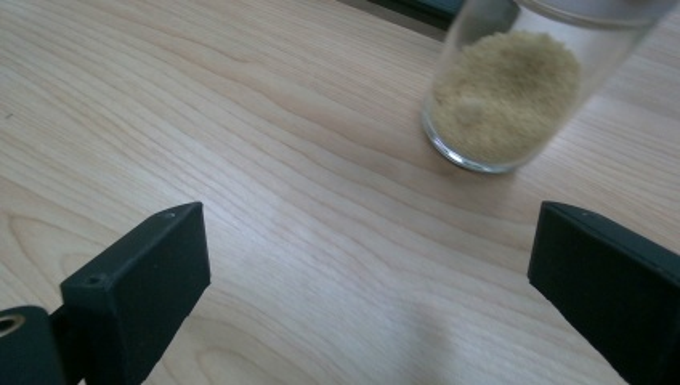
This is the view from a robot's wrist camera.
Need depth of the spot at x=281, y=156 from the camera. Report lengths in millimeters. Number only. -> 165
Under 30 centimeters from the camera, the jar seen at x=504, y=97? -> Yes
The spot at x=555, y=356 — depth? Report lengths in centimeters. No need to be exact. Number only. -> 13
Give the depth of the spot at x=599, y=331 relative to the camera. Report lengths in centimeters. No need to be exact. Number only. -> 7
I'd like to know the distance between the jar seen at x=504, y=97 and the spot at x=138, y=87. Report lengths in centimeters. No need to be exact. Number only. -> 18
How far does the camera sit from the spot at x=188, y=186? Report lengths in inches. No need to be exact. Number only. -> 6
